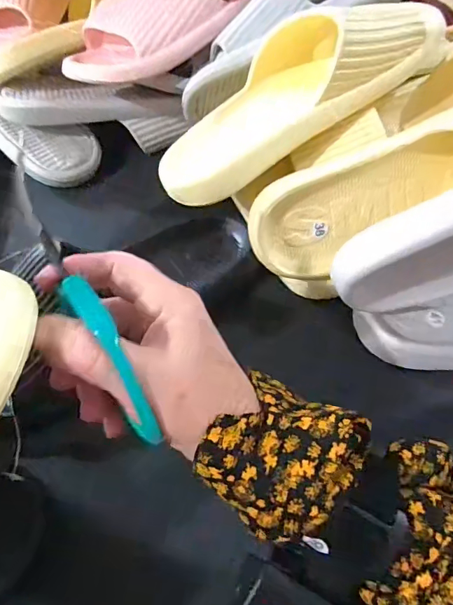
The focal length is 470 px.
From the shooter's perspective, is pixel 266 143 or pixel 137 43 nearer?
pixel 266 143

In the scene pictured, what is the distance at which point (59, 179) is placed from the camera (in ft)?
1.611

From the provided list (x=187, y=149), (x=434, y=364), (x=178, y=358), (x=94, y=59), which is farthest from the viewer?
(x=94, y=59)

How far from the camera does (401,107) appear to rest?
1.281 feet

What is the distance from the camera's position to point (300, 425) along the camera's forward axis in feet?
0.690

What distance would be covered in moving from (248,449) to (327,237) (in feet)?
0.636

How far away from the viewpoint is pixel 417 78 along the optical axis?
381 mm

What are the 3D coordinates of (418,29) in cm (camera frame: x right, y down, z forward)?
(13.8, -19.6, 34.2)

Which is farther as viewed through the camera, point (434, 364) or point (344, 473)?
point (434, 364)

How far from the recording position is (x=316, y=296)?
37.1cm

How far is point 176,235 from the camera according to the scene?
0.430 meters

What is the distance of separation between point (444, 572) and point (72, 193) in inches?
19.23

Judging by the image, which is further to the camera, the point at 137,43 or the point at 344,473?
the point at 137,43

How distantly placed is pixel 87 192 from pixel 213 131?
207 mm

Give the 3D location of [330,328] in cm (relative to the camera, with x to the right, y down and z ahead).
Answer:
(8.1, 2.0, 36.9)

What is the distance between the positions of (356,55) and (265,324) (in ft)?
0.671

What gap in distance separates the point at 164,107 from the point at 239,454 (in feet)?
1.376

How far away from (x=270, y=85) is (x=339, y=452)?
301 millimetres

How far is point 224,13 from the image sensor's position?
446 millimetres

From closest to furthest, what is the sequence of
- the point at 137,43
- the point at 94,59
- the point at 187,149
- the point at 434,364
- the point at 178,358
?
1. the point at 178,358
2. the point at 434,364
3. the point at 187,149
4. the point at 137,43
5. the point at 94,59

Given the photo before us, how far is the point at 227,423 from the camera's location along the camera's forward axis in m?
0.209

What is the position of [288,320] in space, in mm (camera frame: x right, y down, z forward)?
(49, 14, 379)

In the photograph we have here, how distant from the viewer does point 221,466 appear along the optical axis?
208 millimetres
